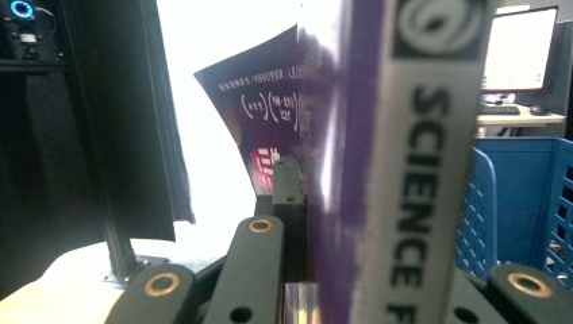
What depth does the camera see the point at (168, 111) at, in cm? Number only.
165.3
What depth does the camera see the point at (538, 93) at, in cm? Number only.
139.5
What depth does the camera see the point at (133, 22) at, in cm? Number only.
127.2
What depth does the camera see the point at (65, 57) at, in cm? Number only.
121.9
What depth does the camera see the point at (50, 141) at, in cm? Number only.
125.7
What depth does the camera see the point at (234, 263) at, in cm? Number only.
6.2
